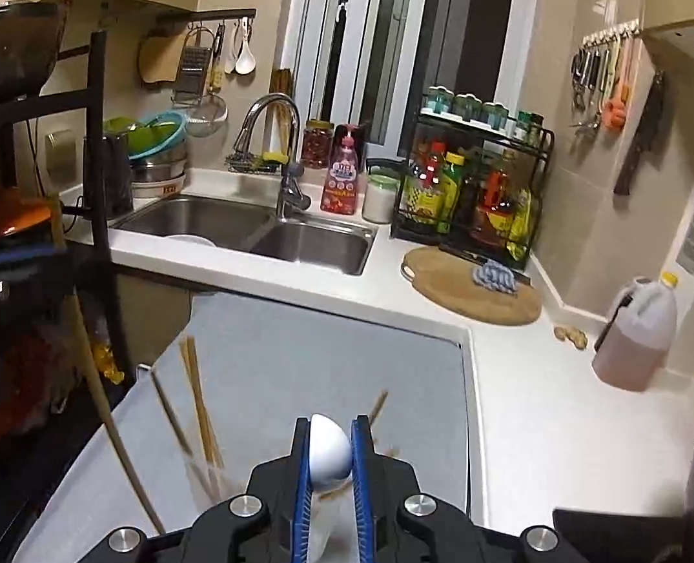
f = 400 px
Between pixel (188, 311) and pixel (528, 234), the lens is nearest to pixel (188, 311).
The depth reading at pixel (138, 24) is 41 inches.
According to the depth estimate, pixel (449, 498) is 17 inches from the camera.
